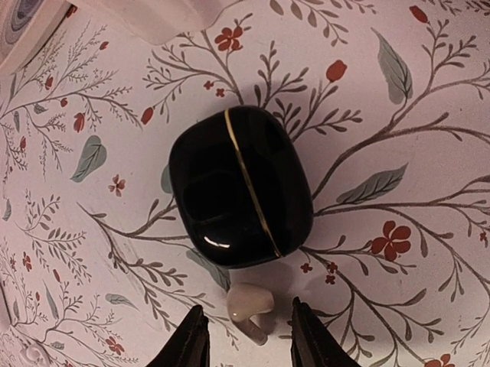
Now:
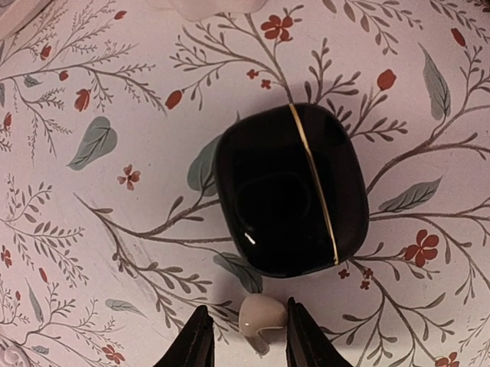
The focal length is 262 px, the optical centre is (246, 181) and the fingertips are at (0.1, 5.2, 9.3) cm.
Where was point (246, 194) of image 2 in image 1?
[190, 193]
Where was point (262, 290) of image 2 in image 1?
[230, 282]
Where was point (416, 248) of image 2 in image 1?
[383, 240]
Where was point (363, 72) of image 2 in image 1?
[311, 67]
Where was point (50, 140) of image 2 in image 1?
[56, 158]
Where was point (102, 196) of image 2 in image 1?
[98, 203]
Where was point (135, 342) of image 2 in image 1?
[131, 333]
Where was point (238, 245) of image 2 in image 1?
[192, 239]
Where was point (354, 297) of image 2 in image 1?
[320, 291]
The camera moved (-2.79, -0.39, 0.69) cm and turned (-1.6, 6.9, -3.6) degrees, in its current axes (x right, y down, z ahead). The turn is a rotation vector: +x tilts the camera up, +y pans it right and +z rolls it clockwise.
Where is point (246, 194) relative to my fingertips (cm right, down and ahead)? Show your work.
In image 1: (190, 193)
Lens distortion: small
Corrected for the turn = (190, 193) rotated by (1.6, -6.9, 3.6) degrees = (156, 181)
Disparity in x = 156 - 246 = -90 px
Pixels from centre = 156 - 246 = -90 px
Depth = (focal length * move right - pixels from centre * move ahead) / disparity = (262 * (-2.79) - (-90) * 0.69) / (-90) = (-730.98 - (-62.1)) / (-90) = -668.88 / (-90) = 7.4 cm
Right of the camera = (x - centre x) * depth / focal length = (246 - 246) * 7.4 / 262 = 0.0 cm
Down from the camera = (y - centre y) * depth / focal length = (194 - 181) * 7.4 / 262 = 0.4 cm
From the fingertips = (right, down, depth) - fingertips = (0.0, 0.4, 7.4) - (0.1, 5.2, 9.3) = (-0.1, -4.8, -1.9) cm
Would closing now pinch that exact spot? no
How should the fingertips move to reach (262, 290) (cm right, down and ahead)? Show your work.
In image 1: (230, 282)
Lens distortion: small
Corrected for the turn = (230, 282) rotated by (1.6, -6.9, 3.6) degrees = (192, 273)
Disparity in x = 192 - 262 = -70 px
Pixels from centre = 192 - 246 = -54 px
Depth = (focal length * move right - pixels from centre * move ahead) / disparity = (262 * (-2.79) - (-54) * 0.69) / (-70) = (-730.98 - (-37.26)) / (-70) = -693.72 / (-70) = 9.9 cm
Right of the camera: about 0.7 cm
Down from the camera: about 4.4 cm
From the fingertips = (right, down, depth) - fingertips = (0.7, 4.4, 9.9) - (0.1, 5.2, 9.3) = (0.6, -0.8, 0.6) cm
Would closing now pinch that exact spot? maybe
